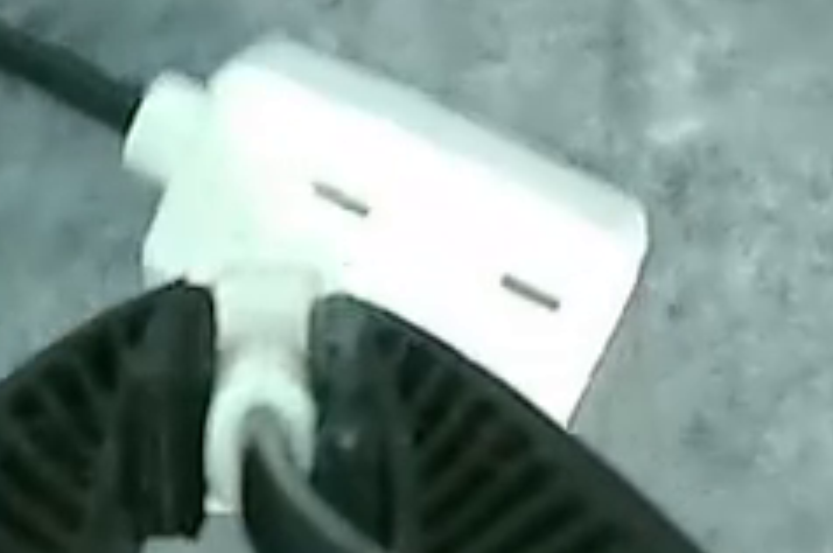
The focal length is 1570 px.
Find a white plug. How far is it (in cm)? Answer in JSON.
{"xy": [299, 162], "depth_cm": 16.4}
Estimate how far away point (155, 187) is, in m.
0.189
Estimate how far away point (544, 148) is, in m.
0.176
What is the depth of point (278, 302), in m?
0.132
